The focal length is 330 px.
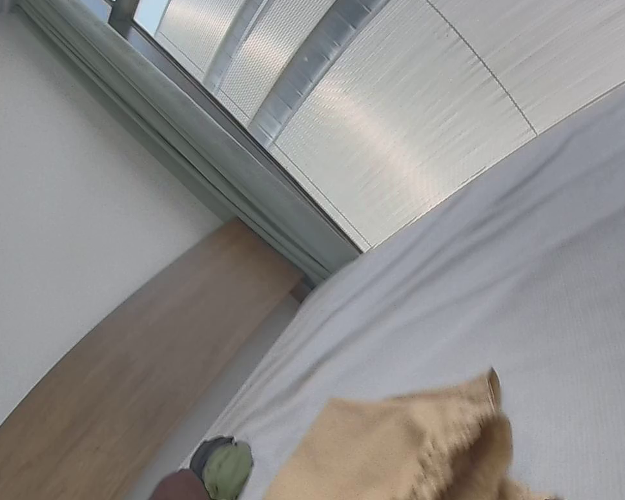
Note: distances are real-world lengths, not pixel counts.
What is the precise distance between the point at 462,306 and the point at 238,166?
3.726 feet

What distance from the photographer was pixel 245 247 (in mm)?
1412

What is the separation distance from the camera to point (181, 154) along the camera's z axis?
1.422 m

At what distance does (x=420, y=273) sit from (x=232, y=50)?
123.2 cm

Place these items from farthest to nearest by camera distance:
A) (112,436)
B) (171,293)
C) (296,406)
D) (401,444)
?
(171,293) > (112,436) > (296,406) > (401,444)

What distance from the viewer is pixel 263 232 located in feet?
4.667

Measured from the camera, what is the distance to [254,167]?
4.322 ft

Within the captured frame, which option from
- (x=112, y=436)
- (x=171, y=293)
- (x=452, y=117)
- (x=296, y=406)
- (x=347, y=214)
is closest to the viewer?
(x=296, y=406)

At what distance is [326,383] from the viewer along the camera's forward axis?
0.476 metres

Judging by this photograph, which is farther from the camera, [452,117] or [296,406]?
[452,117]

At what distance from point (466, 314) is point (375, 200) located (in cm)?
97.7

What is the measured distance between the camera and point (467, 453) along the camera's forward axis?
0.119 metres

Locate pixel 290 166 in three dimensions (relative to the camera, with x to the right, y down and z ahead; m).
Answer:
(-0.091, -0.336, 1.389)

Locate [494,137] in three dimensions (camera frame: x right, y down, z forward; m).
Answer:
(0.544, -0.376, 0.954)

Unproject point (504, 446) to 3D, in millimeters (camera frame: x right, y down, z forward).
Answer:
(86, 86, 117)

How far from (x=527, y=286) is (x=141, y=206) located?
56.24 inches

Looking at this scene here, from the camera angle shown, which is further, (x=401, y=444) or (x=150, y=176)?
(x=150, y=176)

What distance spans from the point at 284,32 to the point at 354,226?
76.7 centimetres

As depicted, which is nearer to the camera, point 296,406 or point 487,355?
point 487,355

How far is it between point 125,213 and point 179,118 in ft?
1.357

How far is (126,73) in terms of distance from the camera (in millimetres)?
1331

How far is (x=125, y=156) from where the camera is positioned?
1.457 metres

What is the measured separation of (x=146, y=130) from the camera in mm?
1438
